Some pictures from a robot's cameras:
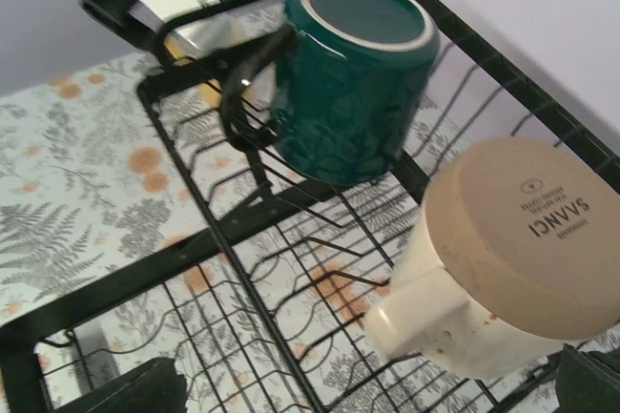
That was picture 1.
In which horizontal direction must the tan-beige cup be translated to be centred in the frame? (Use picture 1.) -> left
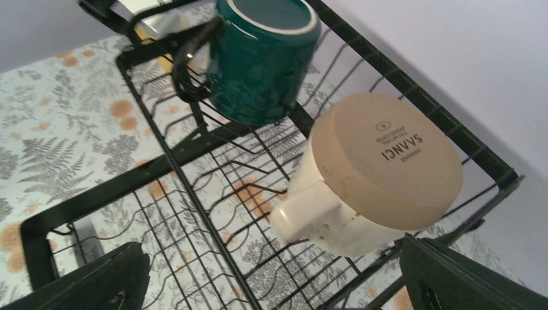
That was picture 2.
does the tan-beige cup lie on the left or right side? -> right
